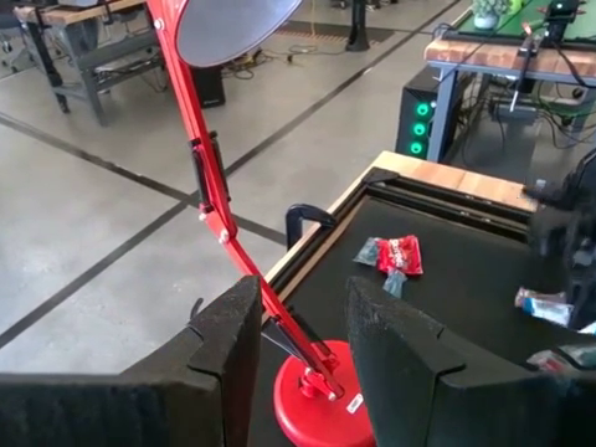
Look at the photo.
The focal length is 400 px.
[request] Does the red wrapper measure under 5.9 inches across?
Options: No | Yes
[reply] Yes
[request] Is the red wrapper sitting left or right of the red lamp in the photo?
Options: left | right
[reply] right
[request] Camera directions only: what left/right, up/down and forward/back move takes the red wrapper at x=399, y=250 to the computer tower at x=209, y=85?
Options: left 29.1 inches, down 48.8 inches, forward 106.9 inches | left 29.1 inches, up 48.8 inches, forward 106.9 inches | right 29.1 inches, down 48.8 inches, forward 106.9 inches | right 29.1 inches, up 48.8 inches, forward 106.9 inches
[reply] left 29.1 inches, up 48.8 inches, forward 106.9 inches
